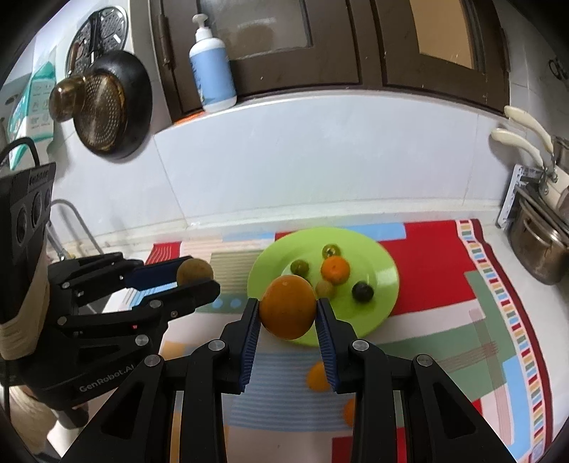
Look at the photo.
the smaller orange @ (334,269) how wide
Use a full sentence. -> For the smaller orange @ (334,269), the width is 1.7 inches.
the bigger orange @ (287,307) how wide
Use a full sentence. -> For the bigger orange @ (287,307), the width is 1.2 inches.
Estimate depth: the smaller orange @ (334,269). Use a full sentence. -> From where the picture was taken, the smaller orange @ (334,269) is about 11.5 inches away.
